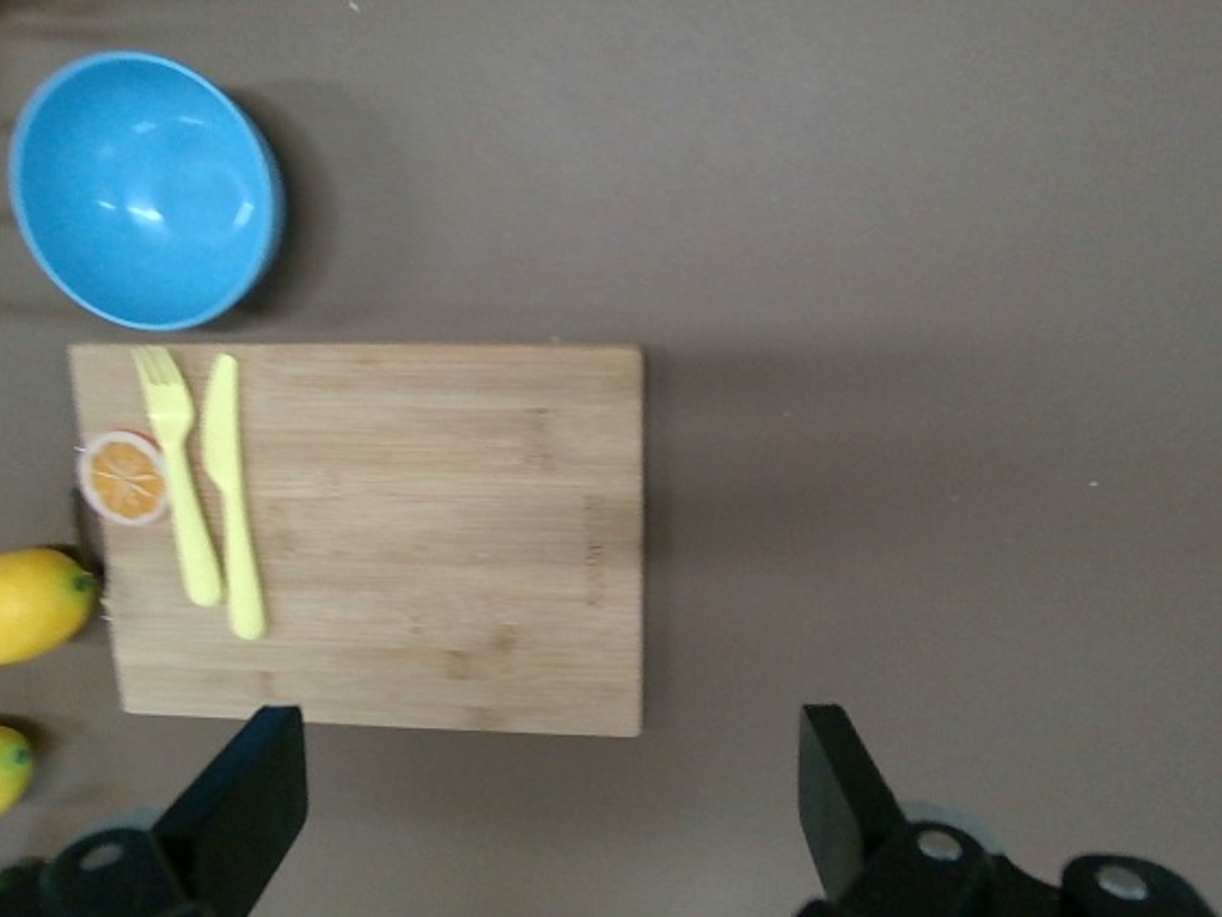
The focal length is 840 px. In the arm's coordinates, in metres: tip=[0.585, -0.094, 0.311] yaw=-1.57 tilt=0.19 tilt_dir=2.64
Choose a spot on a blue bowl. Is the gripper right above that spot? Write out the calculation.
Blue bowl: at (146, 181)
Going straight down, the gripper lands at: (637, 379)
Gap right in the image ≈ -0.265 m
Gap up in the image ≈ 0.112 m
Image right, in the arm's axes = (cos(yaw), sin(yaw)) = (cos(-1.57), sin(-1.57)) = (0.001, -1.000)
Image up, in the arm's axes = (-sin(yaw), cos(yaw)) = (1.000, 0.001)
Move = gap right × image right + gap up × image up = -0.265 × (0.001, -1.000) + 0.112 × (1.000, 0.001) = (0.112, 0.265) m
Target = tip + move = (0.585, -0.094) + (0.112, 0.265) = (0.697, 0.171) m
Length of the move = √(0.112² + 0.265²) = 0.288 m
Lined up (within 0.02 m)? 0.288 ≥ 0.02, so no
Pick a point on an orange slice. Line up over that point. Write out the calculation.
Orange slice: at (120, 471)
Going straight down, the gripper lands at: (637, 379)
Gap right in the image ≈ -0.304 m
Gap up in the image ≈ -0.052 m
Image right, in the arm's axes = (cos(yaw), sin(yaw)) = (cos(-1.57), sin(-1.57)) = (0.001, -1.000)
Image up, in the arm's axes = (-sin(yaw), cos(yaw)) = (1.000, 0.001)
Move = gap right × image right + gap up × image up = -0.304 × (0.001, -1.000) + (-0.052) × (1.000, 0.001) = (-0.052, 0.304) m
Target = tip + move = (0.585, -0.094) + (-0.052, 0.304) = (0.533, 0.210) m
Length of the move = √((-0.052)² + 0.304²) = 0.308 m
Lined up before moving (within 0.02 m)? 0.308 ≥ 0.02, so no
